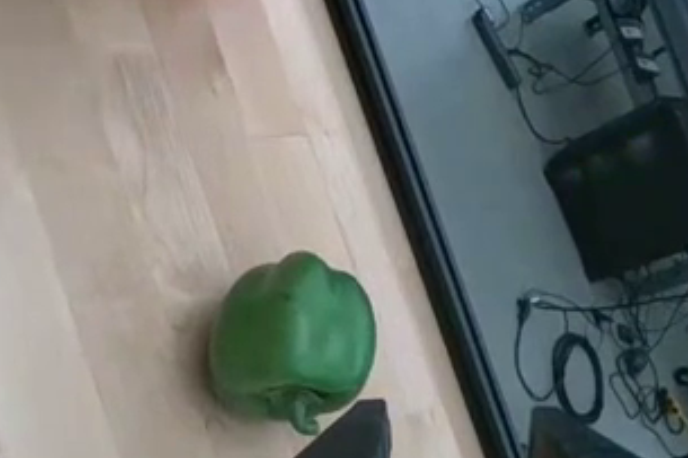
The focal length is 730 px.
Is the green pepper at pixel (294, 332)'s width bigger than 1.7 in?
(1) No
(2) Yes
2
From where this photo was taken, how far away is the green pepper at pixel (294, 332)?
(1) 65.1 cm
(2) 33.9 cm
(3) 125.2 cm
2
